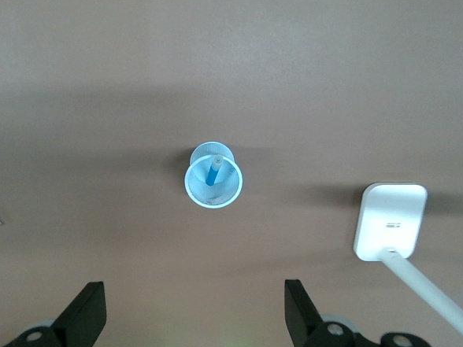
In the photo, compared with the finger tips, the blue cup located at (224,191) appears higher.
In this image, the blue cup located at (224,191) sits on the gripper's right.
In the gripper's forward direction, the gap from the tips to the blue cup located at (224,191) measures 14.2 in.
